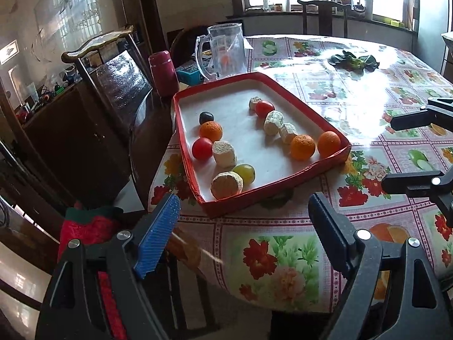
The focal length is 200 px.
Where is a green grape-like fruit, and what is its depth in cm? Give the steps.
Position in the image: (244, 172)
Edge pixels: (239, 164), (252, 182)
Span in the image = √((252 − 239)² + (182 − 164)²) = 22 px
Real span ≈ 2.7 cm
Distance from the camera = focal length × real span / span in the image = 200 × 2.7 / 22 = 24.5 cm
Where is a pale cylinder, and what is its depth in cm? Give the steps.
Position in the image: (224, 153)
Edge pixels: (221, 140), (227, 166)
Span in the image = √((227 − 221)² + (166 − 140)²) = 27 px
Real span ≈ 3.5 cm
Distance from the camera = focal length × real span / span in the image = 200 × 3.5 / 27 = 25.9 cm
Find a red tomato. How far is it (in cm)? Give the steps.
Position in the image: (202, 148)
Edge pixels: (202, 137), (202, 161)
Span in the image = 161 − 137 = 24 px
Real span ≈ 3.3 cm
Distance from the camera = focal length × real span / span in the image = 200 × 3.3 / 24 = 27.5 cm
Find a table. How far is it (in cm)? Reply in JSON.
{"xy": [363, 111], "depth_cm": 33.2}
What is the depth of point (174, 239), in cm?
21.0
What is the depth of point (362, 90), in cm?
39.6
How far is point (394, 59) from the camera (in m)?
0.513
